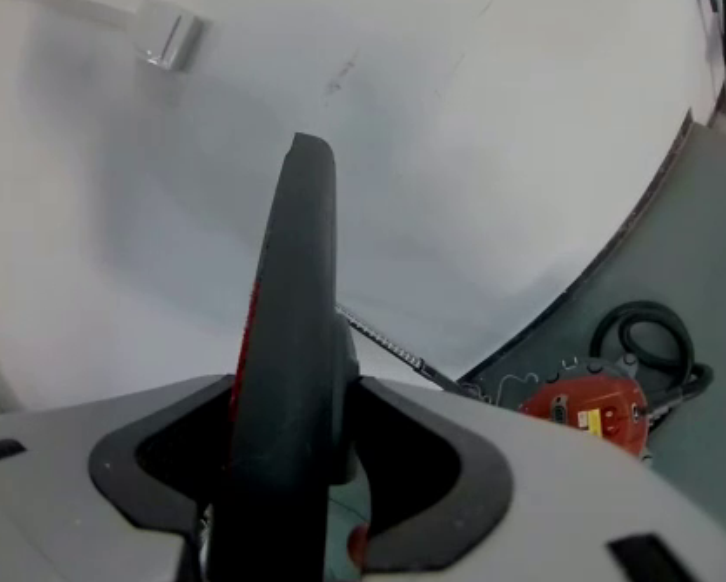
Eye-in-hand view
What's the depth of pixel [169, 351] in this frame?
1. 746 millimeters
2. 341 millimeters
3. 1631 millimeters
1
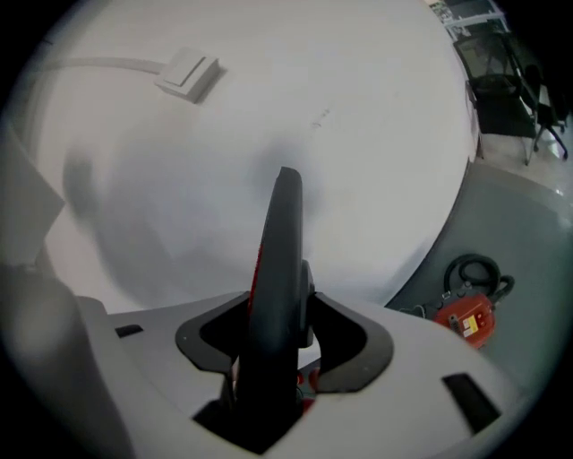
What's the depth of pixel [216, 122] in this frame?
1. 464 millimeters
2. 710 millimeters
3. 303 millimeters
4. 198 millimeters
4
